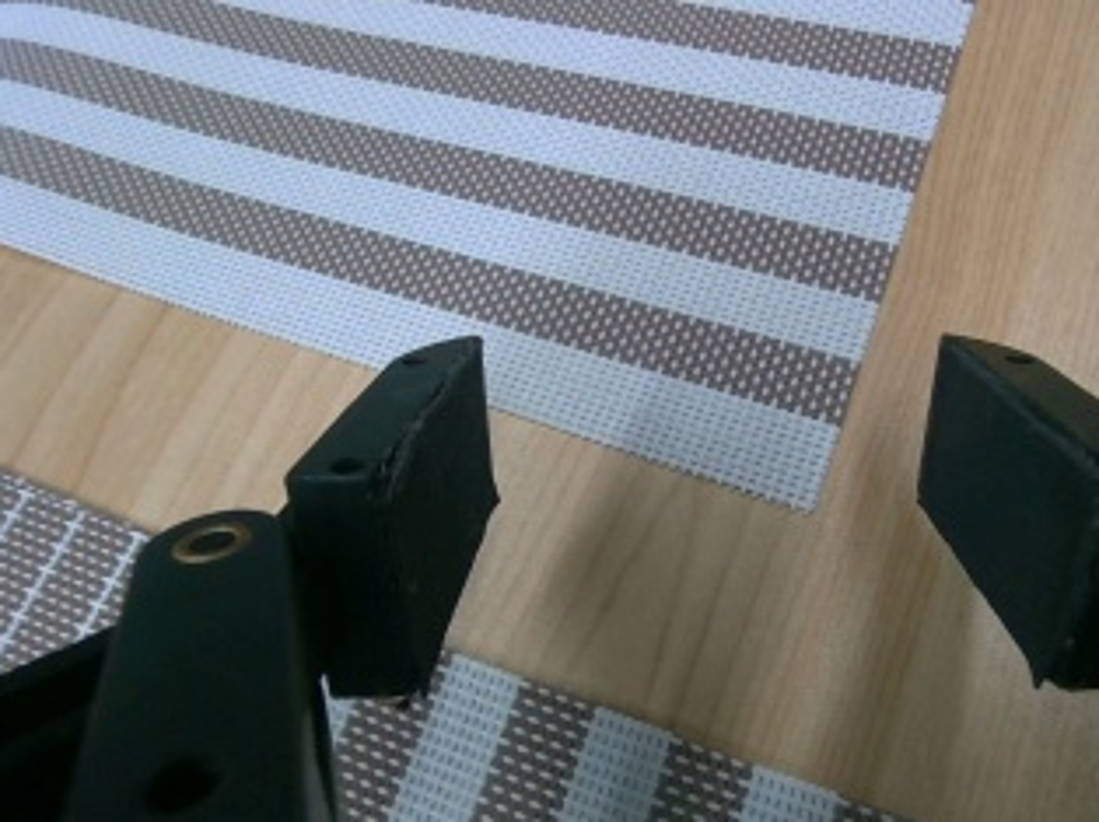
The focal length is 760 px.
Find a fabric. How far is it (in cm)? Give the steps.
Position in the image: (596, 183)
Edges: (36, 253), (890, 253)
Size in pixels = 890 - 36 = 854 px
True size ~ 16.5 cm
Distance from the camera = focal length * true size / size in pixels = 760 * 16.5 / 854 = 14.7 cm
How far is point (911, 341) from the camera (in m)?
0.12
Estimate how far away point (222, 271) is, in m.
0.14
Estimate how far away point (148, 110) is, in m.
0.16
